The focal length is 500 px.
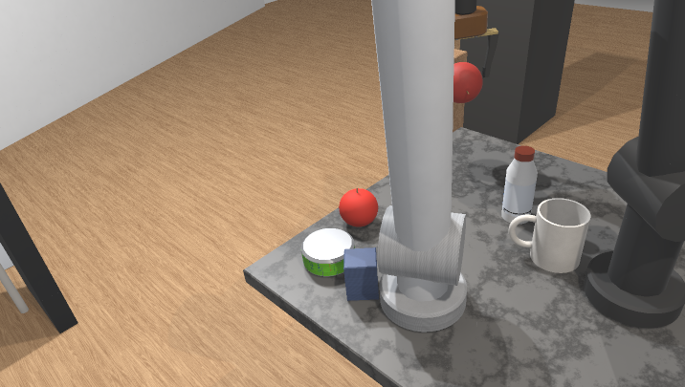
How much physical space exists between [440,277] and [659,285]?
0.282 m

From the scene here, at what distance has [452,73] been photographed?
468 mm

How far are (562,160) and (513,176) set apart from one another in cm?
26.0

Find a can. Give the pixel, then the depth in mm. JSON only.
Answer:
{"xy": [326, 251], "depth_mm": 774}

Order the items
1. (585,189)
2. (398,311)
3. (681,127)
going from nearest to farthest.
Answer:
1. (681,127)
2. (398,311)
3. (585,189)

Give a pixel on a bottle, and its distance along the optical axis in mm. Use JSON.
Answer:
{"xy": [519, 184], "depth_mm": 802}

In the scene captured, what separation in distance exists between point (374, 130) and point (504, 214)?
2081 millimetres

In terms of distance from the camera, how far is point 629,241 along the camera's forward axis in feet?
2.046

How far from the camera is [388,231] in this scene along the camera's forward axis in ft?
2.073

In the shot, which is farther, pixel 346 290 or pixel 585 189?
pixel 585 189

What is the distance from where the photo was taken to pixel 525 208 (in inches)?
32.58

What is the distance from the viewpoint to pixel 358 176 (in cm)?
249.6

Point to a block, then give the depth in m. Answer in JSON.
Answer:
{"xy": [361, 274], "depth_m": 0.701}

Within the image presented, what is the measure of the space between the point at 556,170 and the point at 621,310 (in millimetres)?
383

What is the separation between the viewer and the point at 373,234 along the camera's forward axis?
0.854 m

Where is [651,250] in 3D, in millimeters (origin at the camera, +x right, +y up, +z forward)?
(377, -70, 607)

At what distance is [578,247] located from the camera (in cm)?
72.0

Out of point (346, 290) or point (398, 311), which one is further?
point (346, 290)

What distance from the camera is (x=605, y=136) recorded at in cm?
262.1

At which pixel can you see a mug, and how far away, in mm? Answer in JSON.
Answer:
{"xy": [554, 239], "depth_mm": 714}

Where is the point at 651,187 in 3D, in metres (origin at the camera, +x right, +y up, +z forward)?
(0.345, 0.006, 0.557)
